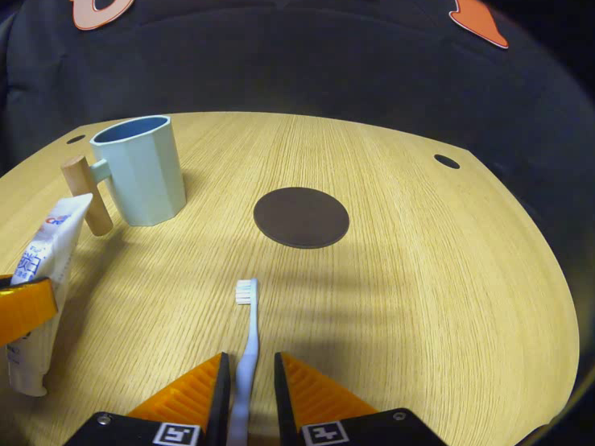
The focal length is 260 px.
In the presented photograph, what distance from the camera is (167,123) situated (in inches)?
6.59

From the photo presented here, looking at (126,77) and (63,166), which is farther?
(126,77)

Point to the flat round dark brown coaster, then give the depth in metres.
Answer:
[301,217], 0.228 metres

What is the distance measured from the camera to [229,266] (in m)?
0.18

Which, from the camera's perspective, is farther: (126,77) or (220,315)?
(126,77)

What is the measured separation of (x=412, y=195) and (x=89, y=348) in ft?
1.15

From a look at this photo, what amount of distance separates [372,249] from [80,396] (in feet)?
0.82

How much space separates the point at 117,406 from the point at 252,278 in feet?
0.44

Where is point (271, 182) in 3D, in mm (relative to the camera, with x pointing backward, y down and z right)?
(-272, -50, -26)

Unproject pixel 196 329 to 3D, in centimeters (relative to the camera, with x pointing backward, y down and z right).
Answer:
(-13.6, 7.4, -6.0)

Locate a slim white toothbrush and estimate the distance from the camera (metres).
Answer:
(246, 353), 0.127 metres

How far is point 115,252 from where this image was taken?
173mm

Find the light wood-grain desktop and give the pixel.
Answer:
(414, 296)

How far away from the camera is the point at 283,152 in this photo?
337mm

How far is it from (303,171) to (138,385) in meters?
0.28

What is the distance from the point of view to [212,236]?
0.20m

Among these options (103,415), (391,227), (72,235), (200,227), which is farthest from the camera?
(391,227)

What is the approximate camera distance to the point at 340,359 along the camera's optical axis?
0.437 feet

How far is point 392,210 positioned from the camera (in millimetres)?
258

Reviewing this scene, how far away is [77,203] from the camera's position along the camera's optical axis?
0.12 m
